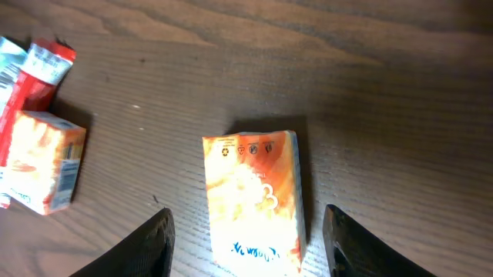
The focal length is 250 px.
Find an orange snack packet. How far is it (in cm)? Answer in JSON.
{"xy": [45, 151], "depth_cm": 19.3}
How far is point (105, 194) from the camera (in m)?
0.208
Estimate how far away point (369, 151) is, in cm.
13.8
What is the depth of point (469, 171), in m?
0.122
